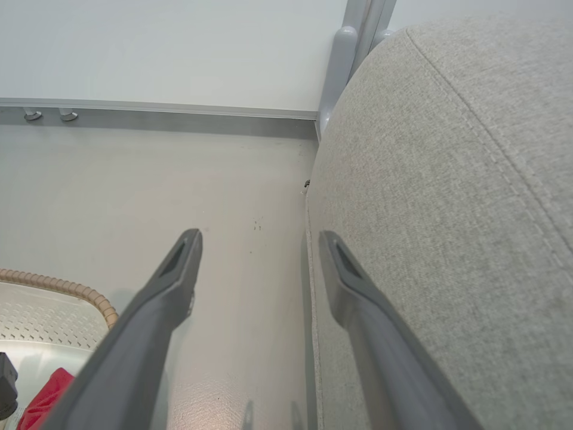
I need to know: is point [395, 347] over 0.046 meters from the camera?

Yes

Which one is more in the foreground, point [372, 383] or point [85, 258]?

point [372, 383]

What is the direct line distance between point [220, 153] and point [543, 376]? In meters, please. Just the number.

0.564

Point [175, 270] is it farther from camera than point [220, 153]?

No

